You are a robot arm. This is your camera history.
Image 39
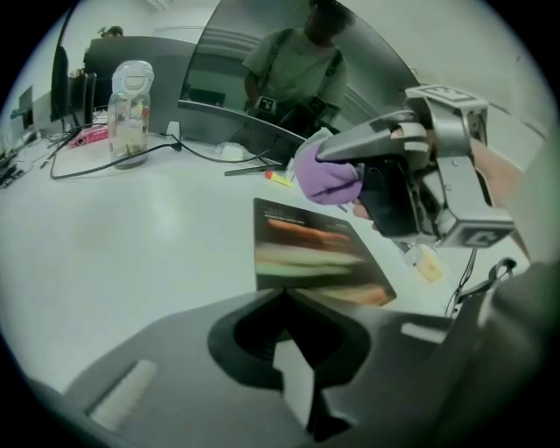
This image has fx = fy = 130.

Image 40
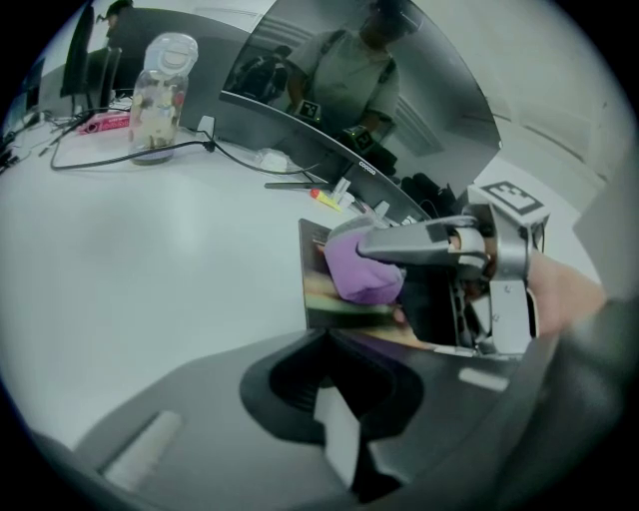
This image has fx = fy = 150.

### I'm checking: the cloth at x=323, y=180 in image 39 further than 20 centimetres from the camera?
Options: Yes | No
No

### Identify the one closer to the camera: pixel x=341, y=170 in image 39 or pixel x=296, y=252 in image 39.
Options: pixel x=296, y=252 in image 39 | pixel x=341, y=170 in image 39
pixel x=341, y=170 in image 39

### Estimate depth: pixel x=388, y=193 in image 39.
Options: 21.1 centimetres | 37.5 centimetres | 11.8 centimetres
11.8 centimetres

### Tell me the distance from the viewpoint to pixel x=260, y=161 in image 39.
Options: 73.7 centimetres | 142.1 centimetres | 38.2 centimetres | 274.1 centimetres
38.2 centimetres

